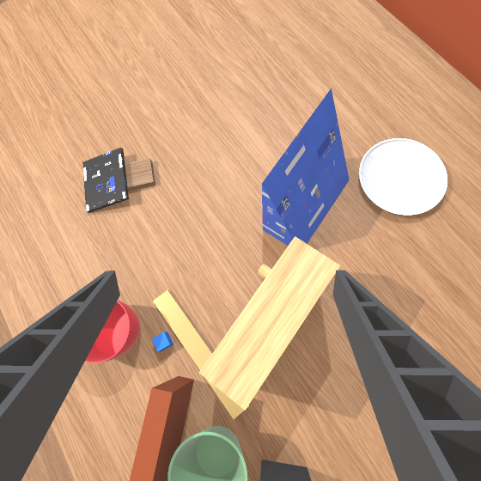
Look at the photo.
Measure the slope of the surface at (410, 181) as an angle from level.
0°
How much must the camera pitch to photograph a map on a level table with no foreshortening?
17°
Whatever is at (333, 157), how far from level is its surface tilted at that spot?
67°
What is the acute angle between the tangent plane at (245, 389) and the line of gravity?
90°
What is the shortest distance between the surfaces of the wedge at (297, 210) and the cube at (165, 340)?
8.2 inches
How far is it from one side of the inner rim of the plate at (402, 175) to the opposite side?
5.0 inches
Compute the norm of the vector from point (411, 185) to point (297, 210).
8.3 inches
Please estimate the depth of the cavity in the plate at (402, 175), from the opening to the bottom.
0.4 inches
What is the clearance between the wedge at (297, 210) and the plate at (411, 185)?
0.6 inches
